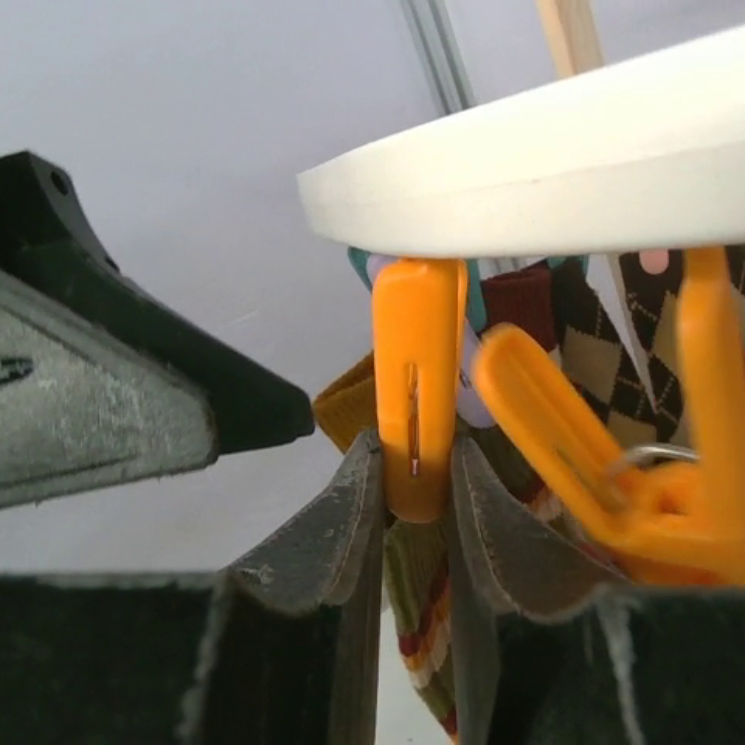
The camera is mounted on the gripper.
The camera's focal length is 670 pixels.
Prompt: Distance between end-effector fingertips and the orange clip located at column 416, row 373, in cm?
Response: Roughly 2.8cm.

